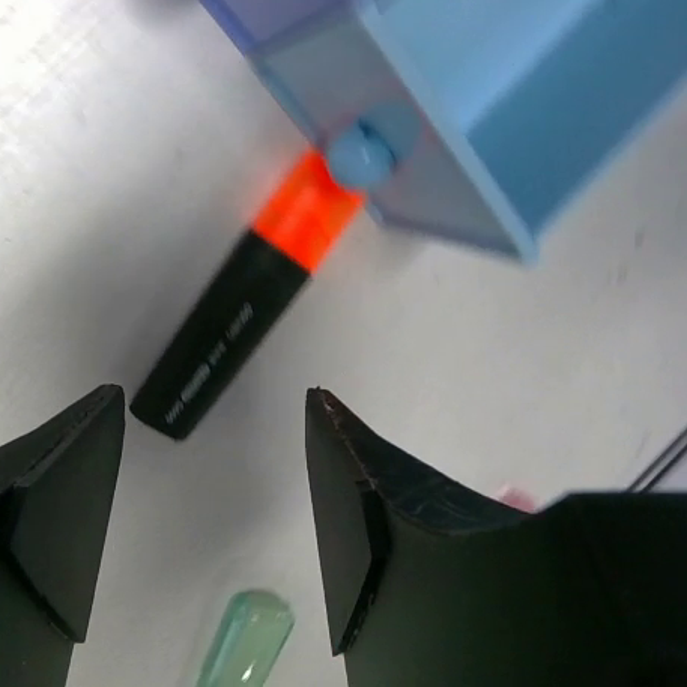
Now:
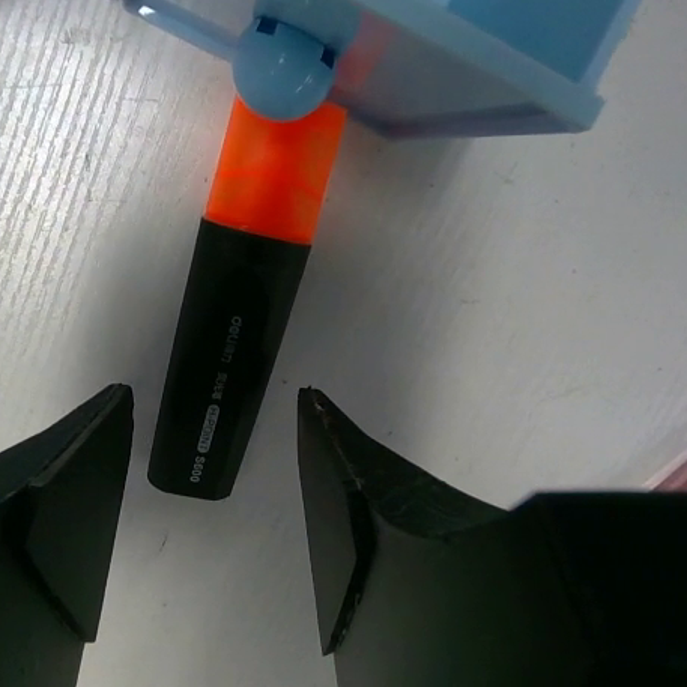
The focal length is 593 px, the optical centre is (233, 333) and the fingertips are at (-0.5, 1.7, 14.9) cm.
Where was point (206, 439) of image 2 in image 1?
[190, 391]
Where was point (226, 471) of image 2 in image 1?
[192, 420]
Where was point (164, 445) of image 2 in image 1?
[155, 386]
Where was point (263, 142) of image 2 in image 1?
[313, 194]
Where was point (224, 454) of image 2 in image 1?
[197, 407]
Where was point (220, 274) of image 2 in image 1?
[250, 274]
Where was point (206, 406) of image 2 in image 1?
[200, 364]
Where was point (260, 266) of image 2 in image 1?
[280, 279]
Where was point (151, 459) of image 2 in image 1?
[138, 393]
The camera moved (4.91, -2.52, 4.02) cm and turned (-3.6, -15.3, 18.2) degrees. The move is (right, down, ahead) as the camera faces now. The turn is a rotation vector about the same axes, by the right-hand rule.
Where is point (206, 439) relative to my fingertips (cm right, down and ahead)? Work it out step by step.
Same point in image 1: (190, 391)
Lens distortion: small
With the camera's turn undone = (190, 391) rotated by (3.6, 15.3, -18.2) degrees = (362, 340)
Disparity in x = 362 - 206 = 156 px
Pixels from centre = 362 - 233 = 129 px
Depth = (focal length · move right - pixels from centre · move ahead) / disparity = (593 · 4.91 - 129 · 4.02) / 156 = (2911.63 - 518.58) / 156 = 2393.05 / 156 = 15.3 cm
Right of the camera = (x - centre x) · depth / focal length = (206 - 233) · 15.3 / 593 = -0.7 cm
Down from the camera = (y - centre y) · depth / focal length = (439 - 333) · 15.3 / 593 = 2.7 cm
Offset = (right, down, depth) - fingertips = (-0.7, 2.7, 15.3) - (-0.5, 1.7, 14.9) = (-0.2, 1.0, 0.4) cm
Between the fingers? yes
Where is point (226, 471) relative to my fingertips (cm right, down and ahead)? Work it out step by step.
Same point in image 1: (192, 420)
Lens distortion: small
With the camera's turn undone = (192, 420) rotated by (3.6, 15.3, -18.2) degrees = (373, 367)
Disparity in x = 373 - 226 = 147 px
Pixels from centre = 373 - 233 = 140 px
Depth = (focal length · move right - pixels from centre · move ahead) / disparity = (593 · 4.91 - 140 · 4.02) / 147 = (2911.63 - 562.8) / 147 = 2348.83 / 147 = 16.0 cm
Right of the camera = (x - centre x) · depth / focal length = (226 - 233) · 16.0 / 593 = -0.2 cm
Down from the camera = (y - centre y) · depth / focal length = (471 - 333) · 16.0 / 593 = 3.7 cm
Offset = (right, down, depth) - fingertips = (-0.2, 3.7, 16.0) - (-0.5, 1.7, 14.9) = (0.3, 2.0, 1.1) cm
Between the fingers? no
